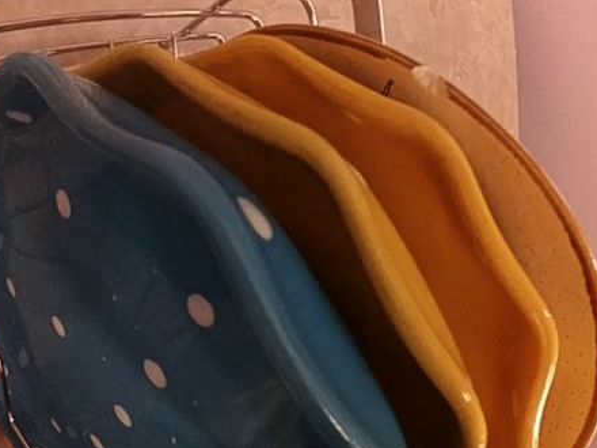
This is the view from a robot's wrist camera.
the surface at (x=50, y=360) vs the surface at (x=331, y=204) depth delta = 6.7 centimeters
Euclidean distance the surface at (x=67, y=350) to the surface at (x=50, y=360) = 1.9 centimeters
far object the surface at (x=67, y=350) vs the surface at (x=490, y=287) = the surface at (x=67, y=350)
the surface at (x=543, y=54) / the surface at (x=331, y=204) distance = 59.1 centimeters
